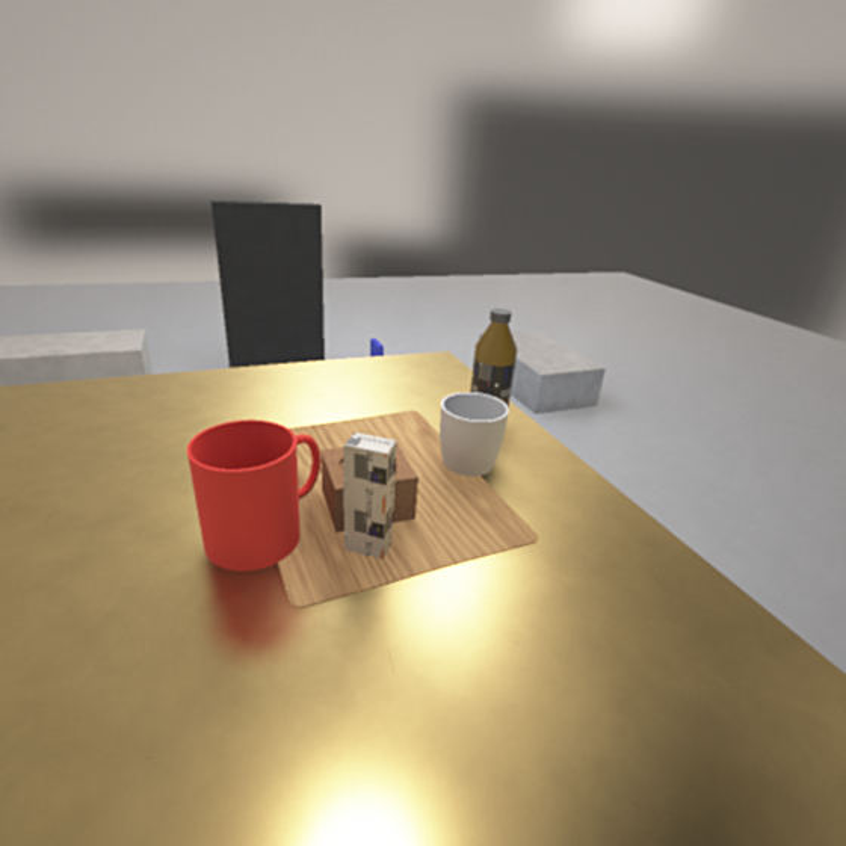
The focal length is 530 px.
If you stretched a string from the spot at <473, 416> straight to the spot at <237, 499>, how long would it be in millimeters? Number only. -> 360
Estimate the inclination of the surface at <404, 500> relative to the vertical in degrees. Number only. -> 0
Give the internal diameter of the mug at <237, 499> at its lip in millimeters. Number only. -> 94
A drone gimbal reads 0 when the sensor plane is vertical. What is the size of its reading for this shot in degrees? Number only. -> 27
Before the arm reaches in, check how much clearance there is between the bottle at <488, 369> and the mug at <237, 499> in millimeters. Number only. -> 296
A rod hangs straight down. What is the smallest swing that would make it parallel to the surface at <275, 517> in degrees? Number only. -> 1
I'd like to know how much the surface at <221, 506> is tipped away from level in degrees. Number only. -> 89
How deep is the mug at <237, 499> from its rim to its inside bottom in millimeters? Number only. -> 108
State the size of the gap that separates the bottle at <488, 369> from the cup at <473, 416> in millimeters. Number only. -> 62
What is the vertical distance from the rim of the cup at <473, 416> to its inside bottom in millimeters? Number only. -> 81
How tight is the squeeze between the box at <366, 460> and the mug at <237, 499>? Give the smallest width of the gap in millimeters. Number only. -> 48
